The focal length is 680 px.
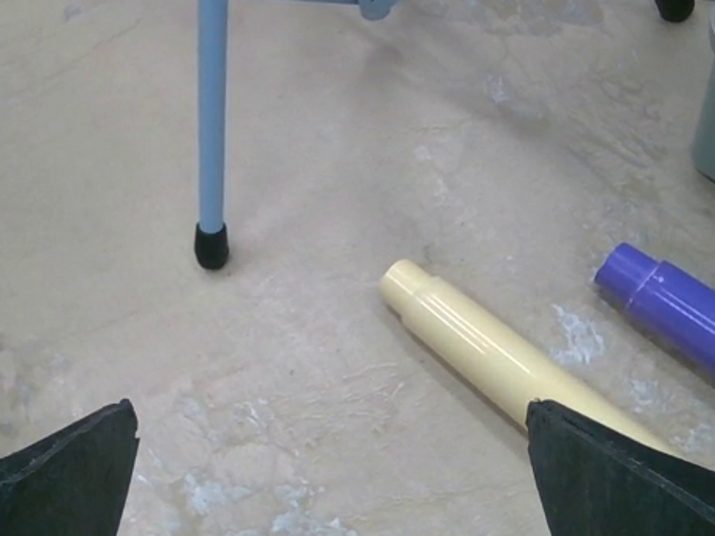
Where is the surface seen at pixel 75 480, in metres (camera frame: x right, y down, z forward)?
(-0.046, 0.035, 0.110)

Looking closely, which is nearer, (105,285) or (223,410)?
(223,410)

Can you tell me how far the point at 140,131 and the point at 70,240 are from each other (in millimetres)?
86

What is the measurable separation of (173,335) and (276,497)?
108 mm

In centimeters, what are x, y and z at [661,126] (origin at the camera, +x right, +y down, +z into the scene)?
(17.0, -7.9, 38.1)

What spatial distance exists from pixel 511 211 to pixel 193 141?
0.205 meters

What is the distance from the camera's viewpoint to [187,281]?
1.282 feet

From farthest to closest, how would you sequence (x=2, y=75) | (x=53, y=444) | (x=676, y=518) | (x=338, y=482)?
(x=2, y=75) > (x=338, y=482) > (x=53, y=444) > (x=676, y=518)

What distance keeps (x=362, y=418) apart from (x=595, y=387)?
0.375ft

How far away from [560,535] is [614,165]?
0.288 meters

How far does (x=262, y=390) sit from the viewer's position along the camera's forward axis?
1.169 ft

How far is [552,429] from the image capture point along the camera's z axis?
0.131 meters

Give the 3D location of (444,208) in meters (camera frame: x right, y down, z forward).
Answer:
(0.049, -0.034, 0.382)

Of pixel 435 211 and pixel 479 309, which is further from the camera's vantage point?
pixel 435 211

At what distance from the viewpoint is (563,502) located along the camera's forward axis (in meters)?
0.125

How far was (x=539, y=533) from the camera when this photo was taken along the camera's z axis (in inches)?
12.08

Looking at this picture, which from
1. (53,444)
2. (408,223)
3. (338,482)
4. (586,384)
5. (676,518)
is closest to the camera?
(676,518)

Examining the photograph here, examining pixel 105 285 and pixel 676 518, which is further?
pixel 105 285

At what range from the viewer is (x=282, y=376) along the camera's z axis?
14.08 inches

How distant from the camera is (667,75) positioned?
393 mm

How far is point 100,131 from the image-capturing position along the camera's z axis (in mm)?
449

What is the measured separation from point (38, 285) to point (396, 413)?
0.233m

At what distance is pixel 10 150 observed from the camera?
0.456 meters
